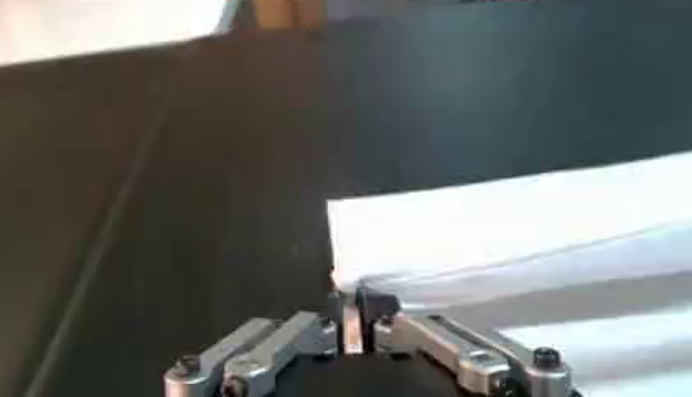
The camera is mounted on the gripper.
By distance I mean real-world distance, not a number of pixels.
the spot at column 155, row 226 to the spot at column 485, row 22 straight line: 0.40 metres
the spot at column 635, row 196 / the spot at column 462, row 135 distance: 0.14 metres
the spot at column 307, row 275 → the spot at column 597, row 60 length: 0.34 metres
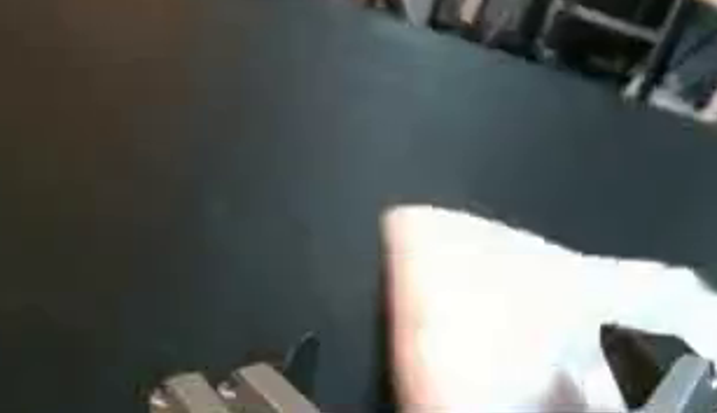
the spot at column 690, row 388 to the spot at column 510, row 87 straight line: 0.43 metres
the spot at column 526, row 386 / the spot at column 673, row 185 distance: 0.32 metres
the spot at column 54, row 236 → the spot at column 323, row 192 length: 0.12 metres
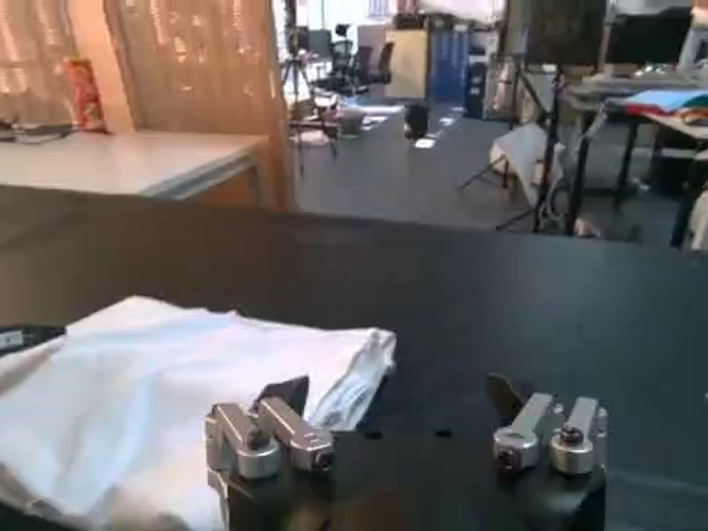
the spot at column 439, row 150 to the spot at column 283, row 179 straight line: 3.71 metres
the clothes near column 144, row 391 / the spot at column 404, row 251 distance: 0.38 metres
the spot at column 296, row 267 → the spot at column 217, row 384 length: 0.27 metres
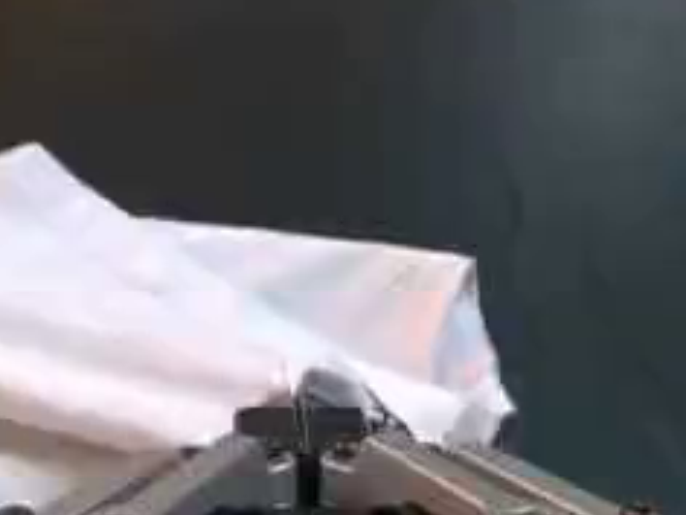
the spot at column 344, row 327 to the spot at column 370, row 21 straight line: 0.22 metres
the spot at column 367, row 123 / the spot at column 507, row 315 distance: 0.11 metres
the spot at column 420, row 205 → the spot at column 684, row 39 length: 0.20 metres
